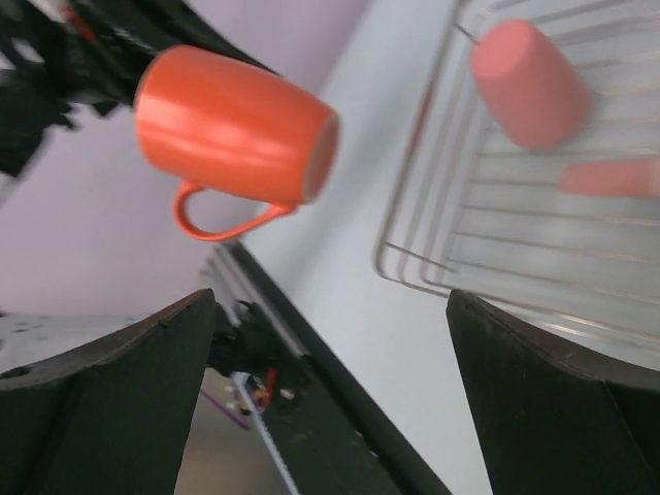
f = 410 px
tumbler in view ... Yes
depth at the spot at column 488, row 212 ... 431 mm
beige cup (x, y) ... No beige cup in this image
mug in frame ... Yes
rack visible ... Yes
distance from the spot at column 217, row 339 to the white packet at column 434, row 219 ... Can't see any white packet
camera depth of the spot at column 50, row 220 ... 656 mm
